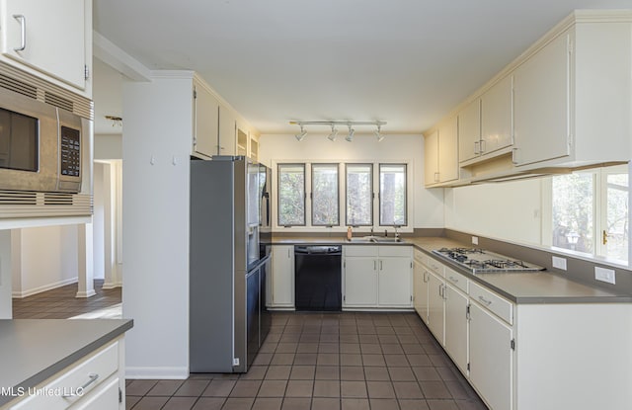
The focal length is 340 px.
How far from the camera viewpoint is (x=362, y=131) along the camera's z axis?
4.91 m

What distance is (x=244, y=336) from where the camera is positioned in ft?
9.41

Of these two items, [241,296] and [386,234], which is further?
[386,234]

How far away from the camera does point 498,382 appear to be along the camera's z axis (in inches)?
81.2

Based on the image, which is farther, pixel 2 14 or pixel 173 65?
pixel 173 65

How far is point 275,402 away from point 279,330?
1478mm

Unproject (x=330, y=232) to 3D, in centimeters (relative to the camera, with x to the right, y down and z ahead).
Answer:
(22, 42, 512)

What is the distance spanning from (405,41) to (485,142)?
1.27 meters

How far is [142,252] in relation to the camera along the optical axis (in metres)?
2.81

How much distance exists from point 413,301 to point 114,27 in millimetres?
4208

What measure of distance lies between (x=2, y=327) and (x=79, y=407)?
565 mm

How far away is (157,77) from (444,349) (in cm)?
345

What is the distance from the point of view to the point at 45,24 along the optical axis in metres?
1.27

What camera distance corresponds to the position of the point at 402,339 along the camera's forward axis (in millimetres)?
3674

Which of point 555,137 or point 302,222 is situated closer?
point 555,137

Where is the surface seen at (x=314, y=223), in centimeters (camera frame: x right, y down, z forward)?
(-2, 28, 517)

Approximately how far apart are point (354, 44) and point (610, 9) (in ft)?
4.65

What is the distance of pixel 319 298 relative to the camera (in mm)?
4559

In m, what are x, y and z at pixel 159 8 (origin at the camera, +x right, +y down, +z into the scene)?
(-0.86, -1.08, 1.88)

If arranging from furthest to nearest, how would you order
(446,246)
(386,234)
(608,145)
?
1. (386,234)
2. (446,246)
3. (608,145)

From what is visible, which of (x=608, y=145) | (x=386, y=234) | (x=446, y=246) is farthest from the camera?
(x=386, y=234)

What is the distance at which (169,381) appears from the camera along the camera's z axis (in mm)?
2760

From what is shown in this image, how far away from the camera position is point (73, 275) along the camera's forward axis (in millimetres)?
6227
